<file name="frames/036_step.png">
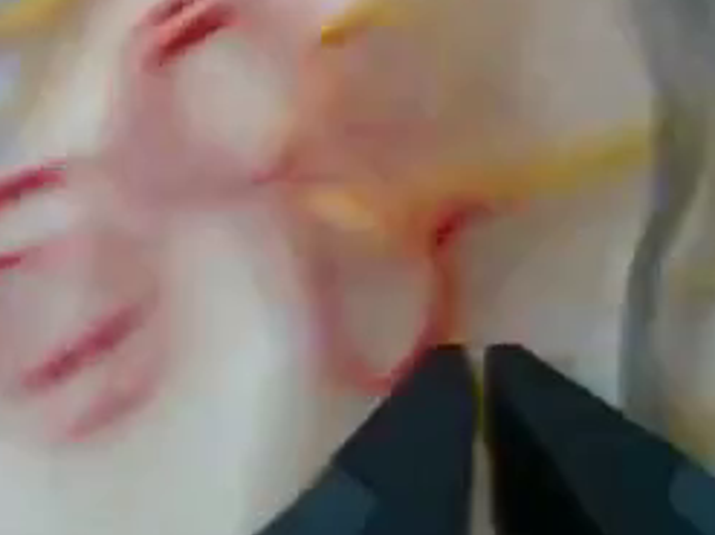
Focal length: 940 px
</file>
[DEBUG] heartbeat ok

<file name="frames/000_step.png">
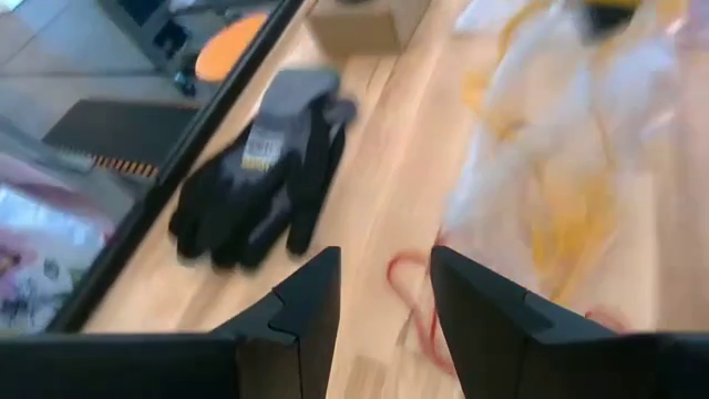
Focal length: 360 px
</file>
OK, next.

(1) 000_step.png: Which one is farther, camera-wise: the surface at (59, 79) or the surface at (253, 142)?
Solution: Between the surface at (253, 142) and the surface at (59, 79), the one that lies farther from the camera is the surface at (59, 79).
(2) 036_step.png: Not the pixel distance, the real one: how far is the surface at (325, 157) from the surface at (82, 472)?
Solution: As the crow flies, the surface at (325, 157) to the surface at (82, 472) is 2.2in.
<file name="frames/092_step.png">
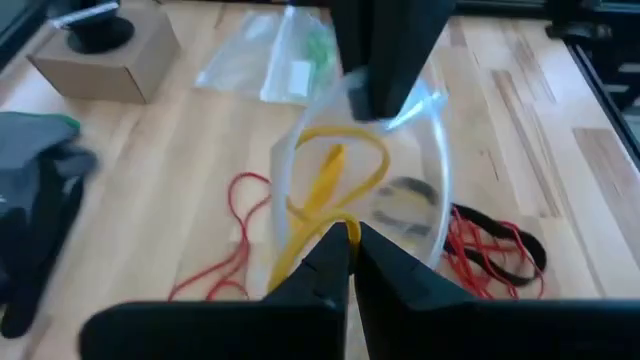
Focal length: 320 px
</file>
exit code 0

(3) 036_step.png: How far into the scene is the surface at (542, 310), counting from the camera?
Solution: The z-distance from the camera to the surface at (542, 310) is 4.4in.
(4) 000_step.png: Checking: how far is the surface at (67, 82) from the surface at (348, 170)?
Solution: The surface at (67, 82) and the surface at (348, 170) are 140.2in apart.
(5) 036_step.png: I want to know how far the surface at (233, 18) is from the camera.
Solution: From the look of it, the surface at (233, 18) is 5.6in from the camera.
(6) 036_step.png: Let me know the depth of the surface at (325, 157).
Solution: The surface at (325, 157) lies at roughly 5.1in from the camera.
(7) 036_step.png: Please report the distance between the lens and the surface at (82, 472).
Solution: The surface at (82, 472) has a depth from the camera of 5.4in.
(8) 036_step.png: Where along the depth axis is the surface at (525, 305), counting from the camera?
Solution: The surface at (525, 305) appears at a camera distance of 4.4in.
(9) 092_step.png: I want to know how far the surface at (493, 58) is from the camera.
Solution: Relative to the camera, the surface at (493, 58) sits at a depth of 16.9in.
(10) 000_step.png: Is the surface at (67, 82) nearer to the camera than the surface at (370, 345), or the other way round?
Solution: Depth-wise, of the surface at (370, 345) and the surface at (67, 82), the nearer is the surface at (370, 345).
